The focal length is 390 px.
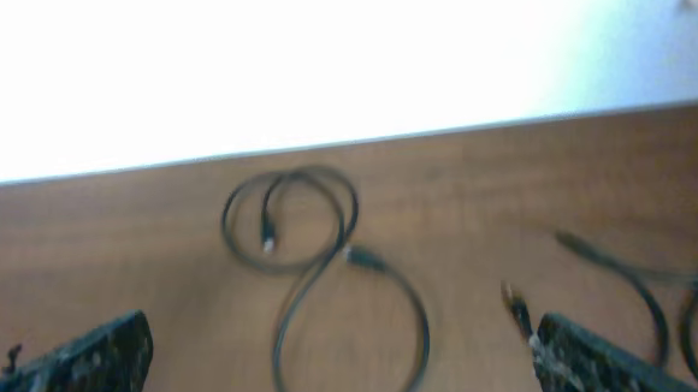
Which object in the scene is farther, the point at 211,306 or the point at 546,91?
the point at 546,91

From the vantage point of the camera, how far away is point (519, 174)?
44.9cm

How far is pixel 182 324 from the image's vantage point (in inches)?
16.32

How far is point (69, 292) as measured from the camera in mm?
459

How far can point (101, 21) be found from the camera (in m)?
0.373

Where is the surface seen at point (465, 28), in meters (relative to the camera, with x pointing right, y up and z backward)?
(0.114, 0.165, -0.383)

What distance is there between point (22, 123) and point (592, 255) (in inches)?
26.69

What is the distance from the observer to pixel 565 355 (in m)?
0.083

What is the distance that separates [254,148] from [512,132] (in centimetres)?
33.2

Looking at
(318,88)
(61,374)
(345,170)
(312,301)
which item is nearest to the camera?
(61,374)

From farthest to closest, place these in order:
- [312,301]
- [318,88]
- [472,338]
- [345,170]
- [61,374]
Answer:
[345,170] → [318,88] → [312,301] → [472,338] → [61,374]

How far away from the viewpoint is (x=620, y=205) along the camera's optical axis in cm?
41.0

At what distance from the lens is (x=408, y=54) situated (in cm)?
40.9

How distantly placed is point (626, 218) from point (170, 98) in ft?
1.694

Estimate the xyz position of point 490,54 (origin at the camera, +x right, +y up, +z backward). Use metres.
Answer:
(0.147, 0.148, -0.408)

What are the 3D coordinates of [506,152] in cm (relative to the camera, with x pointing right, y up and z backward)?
(18.8, 5.3, -46.9)

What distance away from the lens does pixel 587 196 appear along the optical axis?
16.60 inches

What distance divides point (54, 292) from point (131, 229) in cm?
11.2

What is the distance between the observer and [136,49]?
40.0 centimetres

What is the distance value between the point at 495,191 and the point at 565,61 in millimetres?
155

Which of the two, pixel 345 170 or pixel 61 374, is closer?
pixel 61 374

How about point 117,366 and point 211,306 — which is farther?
point 211,306

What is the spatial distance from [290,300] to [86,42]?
338mm
